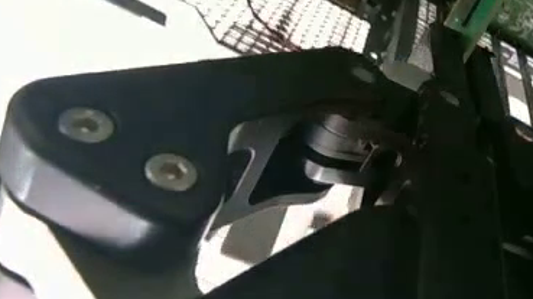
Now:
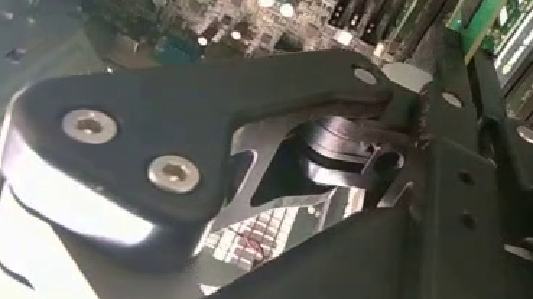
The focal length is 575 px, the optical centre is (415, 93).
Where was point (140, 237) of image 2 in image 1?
on the gripper
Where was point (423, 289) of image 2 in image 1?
on the gripper
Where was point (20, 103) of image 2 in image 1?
on the gripper
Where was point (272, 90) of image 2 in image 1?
on the gripper
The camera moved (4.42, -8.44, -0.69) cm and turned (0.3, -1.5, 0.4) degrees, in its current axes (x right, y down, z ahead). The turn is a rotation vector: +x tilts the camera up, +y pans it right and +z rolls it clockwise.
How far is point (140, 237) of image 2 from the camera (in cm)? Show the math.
Match in image 1: it moves with the camera, so can't triangulate
Depth: about 6.9 cm
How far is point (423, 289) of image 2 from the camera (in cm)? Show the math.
Match in image 1: it moves with the camera, so can't triangulate
Depth: about 7.0 cm
